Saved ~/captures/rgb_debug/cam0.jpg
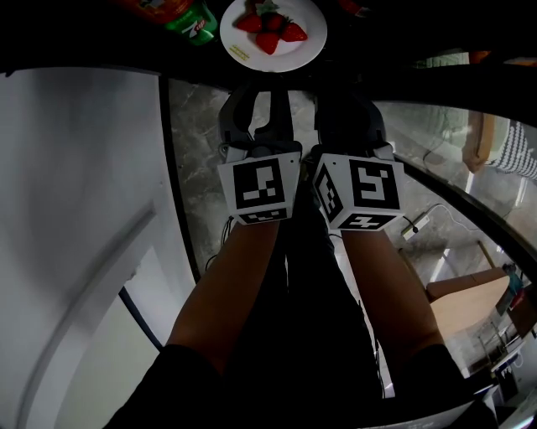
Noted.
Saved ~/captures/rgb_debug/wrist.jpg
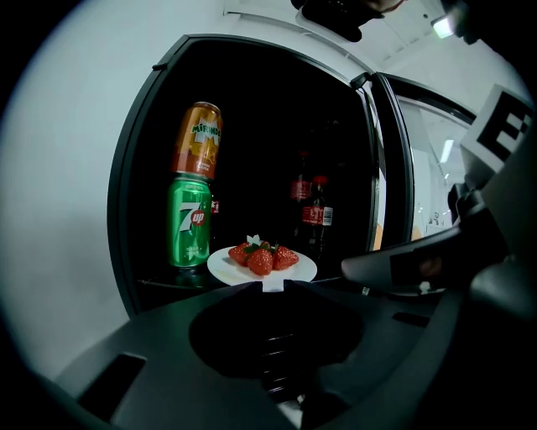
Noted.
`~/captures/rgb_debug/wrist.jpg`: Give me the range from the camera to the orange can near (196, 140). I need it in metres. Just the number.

0.127

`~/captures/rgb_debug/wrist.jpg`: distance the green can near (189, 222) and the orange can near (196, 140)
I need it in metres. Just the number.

0.098

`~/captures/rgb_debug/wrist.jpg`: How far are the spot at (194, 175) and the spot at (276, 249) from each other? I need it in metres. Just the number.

0.133

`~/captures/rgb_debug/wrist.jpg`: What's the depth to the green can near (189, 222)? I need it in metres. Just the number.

0.133

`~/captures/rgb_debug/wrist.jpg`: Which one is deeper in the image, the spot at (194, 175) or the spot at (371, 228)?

spot at (371, 228)

